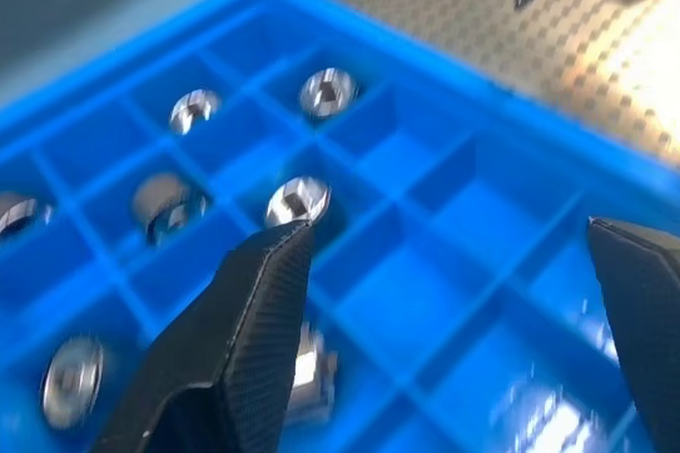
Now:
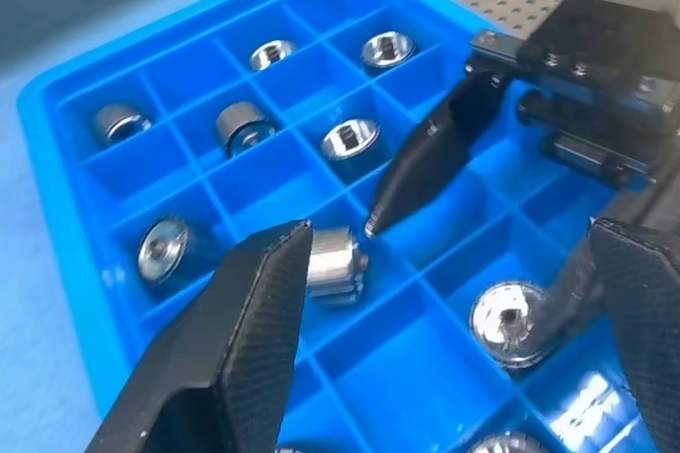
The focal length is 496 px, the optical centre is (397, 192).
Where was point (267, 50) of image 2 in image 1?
[189, 107]
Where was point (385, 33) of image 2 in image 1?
[322, 71]
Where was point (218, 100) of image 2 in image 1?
[132, 174]
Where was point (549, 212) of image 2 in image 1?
[542, 270]
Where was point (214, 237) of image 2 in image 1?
[142, 349]
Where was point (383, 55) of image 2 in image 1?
[323, 97]
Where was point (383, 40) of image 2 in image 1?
[323, 82]
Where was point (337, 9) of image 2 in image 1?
[265, 50]
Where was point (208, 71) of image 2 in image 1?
[119, 138]
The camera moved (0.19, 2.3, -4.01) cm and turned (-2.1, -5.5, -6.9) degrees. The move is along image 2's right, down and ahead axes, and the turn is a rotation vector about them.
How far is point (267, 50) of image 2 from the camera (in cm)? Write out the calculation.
In image 1: (189, 107)
Lens distortion: small
Corrected for the turn = (189, 107) rotated by (2.1, 5.5, 6.9) degrees = (254, 70)
Disparity in y = 70 - 50 = 20 px
Pixels from centre = 70 - 192 = -122 px
Depth = (focal length * move down - pixels from centre * move ahead) / disparity = (496 * 2.3 - (-122) * (-4.01)) / 20 = (1140.8 - 489.22) / 20 = 651.58 / 20 = 32.6 cm
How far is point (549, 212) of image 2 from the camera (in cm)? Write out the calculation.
In image 1: (542, 270)
Lens distortion: small
Corrected for the turn = (542, 270) rotated by (2.1, 5.5, 6.9) degrees = (584, 274)
Disparity in y = 274 - 212 = 62 px
Pixels from centre = 274 - 192 = 82 px
Depth = (focal length * move down - pixels from centre * move ahead) / disparity = (496 * 2.3 - 82 * (-4.01)) / 62 = (1140.8 - (-328.82)) / 62 = 1469.62 / 62 = 23.7 cm
